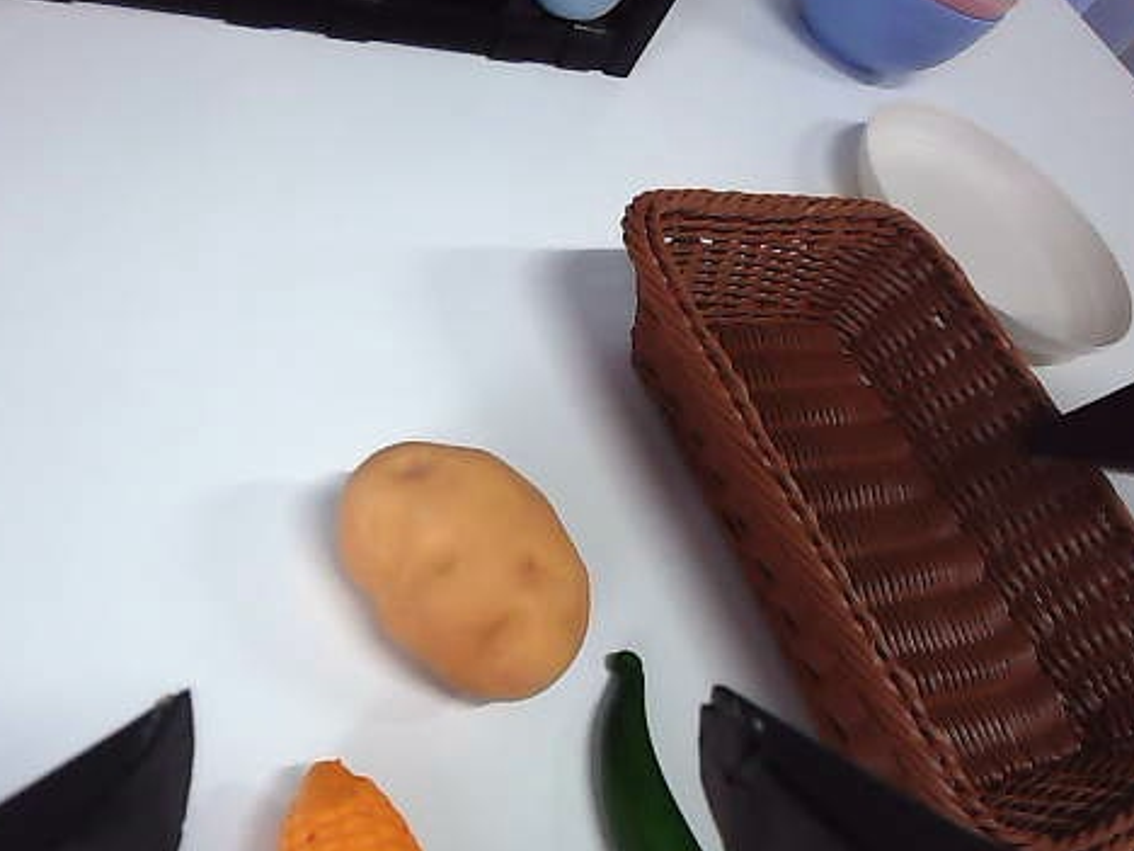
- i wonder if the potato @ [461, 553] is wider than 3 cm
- yes
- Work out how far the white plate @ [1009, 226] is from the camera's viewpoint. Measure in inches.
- Looks like 28.4 in.
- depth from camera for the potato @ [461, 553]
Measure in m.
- Depth: 0.324 m.
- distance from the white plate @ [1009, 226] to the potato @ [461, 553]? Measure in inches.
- The distance is about 22.5 in.
